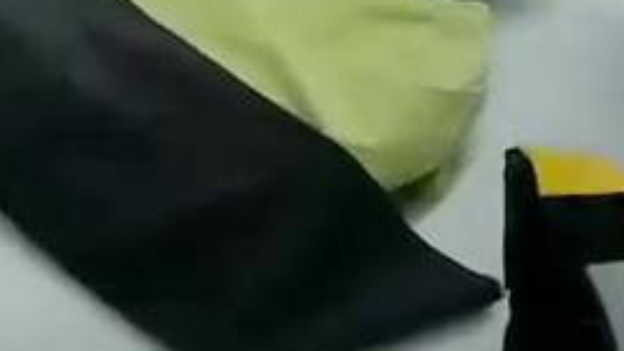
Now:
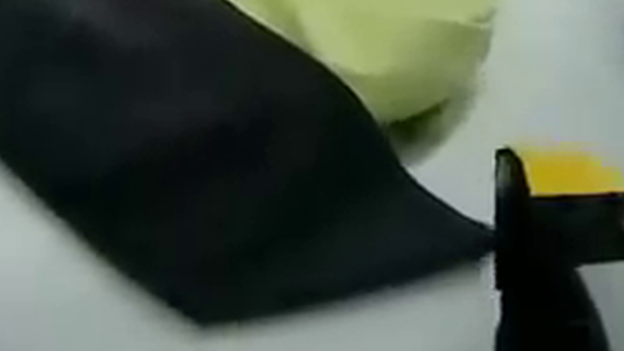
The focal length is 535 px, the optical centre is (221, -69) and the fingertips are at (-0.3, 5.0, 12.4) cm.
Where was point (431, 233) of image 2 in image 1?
[433, 289]
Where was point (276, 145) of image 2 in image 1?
[283, 208]
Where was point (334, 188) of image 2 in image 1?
[341, 247]
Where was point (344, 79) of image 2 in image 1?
[346, 147]
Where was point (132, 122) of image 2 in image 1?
[144, 190]
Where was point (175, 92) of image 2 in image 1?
[182, 159]
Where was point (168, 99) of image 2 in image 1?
[175, 167]
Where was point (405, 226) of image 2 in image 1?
[408, 283]
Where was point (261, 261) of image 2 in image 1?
[277, 319]
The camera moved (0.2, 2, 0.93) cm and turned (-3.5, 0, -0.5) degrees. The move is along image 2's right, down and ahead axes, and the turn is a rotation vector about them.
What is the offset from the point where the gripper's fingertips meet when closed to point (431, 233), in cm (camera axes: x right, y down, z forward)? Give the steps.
Match in image 1: (433, 289)
Lens distortion: too large to triangulate
Depth by eye ≈ 16.5 cm
Right of the camera ≈ 7.8 cm
Down from the camera ≈ 11.3 cm
From the fingertips = (right, down, depth) - fingertips = (7.8, 11.3, 16.5) - (-0.3, 5.0, 12.4) = (8.1, 6.3, 4.1) cm
Between the fingers? no
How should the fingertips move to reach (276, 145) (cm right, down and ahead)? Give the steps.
Match in image 1: (283, 208)
Lens distortion: too large to triangulate
Depth by eye ≈ 17.7 cm
Right of the camera ≈ 1.9 cm
Down from the camera ≈ 7.5 cm
From the fingertips = (right, down, depth) - fingertips = (1.9, 7.5, 17.7) - (-0.3, 5.0, 12.4) = (2.2, 2.5, 5.3) cm
Between the fingers? no
